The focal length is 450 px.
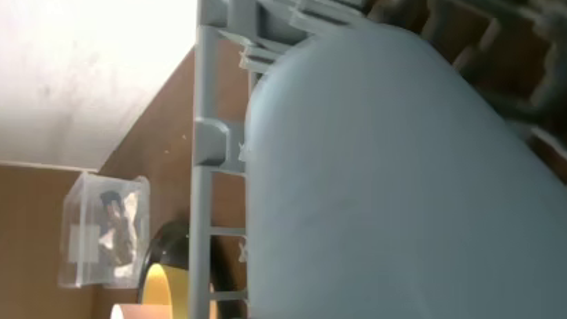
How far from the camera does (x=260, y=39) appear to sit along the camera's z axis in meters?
0.316

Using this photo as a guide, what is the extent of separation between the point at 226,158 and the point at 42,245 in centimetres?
104.7

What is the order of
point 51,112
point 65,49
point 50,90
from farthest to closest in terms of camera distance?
point 51,112 → point 50,90 → point 65,49

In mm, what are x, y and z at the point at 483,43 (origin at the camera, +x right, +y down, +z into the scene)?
(96, -55, 219)

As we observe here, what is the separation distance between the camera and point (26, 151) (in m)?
1.047

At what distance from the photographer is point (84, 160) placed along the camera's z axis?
3.744 ft

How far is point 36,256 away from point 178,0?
887mm

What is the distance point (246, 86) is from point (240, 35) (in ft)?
0.516

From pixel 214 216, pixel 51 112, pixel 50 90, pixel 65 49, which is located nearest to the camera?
pixel 214 216

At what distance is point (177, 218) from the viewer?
2.029 feet

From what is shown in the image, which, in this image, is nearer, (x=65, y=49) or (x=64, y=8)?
(x=64, y=8)

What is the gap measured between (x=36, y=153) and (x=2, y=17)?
2.039ft

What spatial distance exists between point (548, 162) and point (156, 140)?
2.123ft

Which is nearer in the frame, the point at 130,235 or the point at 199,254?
the point at 199,254

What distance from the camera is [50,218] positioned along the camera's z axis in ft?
3.775

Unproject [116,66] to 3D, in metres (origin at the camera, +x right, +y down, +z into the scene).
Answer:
(-0.252, -0.139, 0.670)

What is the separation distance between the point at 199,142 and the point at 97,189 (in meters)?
0.548

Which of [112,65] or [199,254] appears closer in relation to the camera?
[199,254]

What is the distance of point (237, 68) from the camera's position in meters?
0.489

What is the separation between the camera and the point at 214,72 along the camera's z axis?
11.59 inches

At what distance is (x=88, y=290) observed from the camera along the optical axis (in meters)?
1.154

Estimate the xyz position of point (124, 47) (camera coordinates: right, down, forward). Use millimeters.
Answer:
(-220, -155, 618)

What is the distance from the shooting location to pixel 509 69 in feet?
0.685
